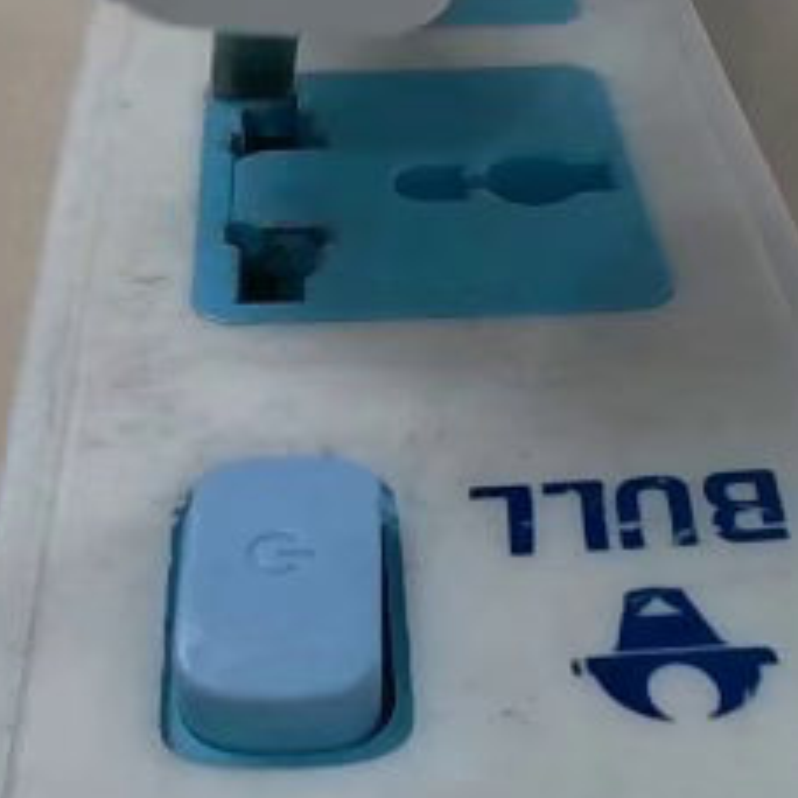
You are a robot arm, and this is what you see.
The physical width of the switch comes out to 12 millimetres.
